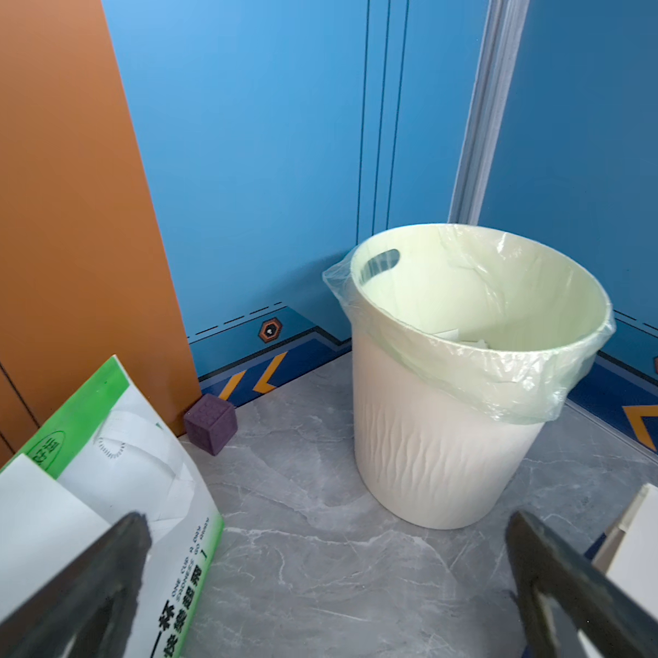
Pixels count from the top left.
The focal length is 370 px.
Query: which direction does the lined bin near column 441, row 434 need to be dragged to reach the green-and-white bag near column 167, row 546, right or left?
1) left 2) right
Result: 1
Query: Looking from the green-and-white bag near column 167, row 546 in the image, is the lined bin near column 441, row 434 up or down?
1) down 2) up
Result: 2
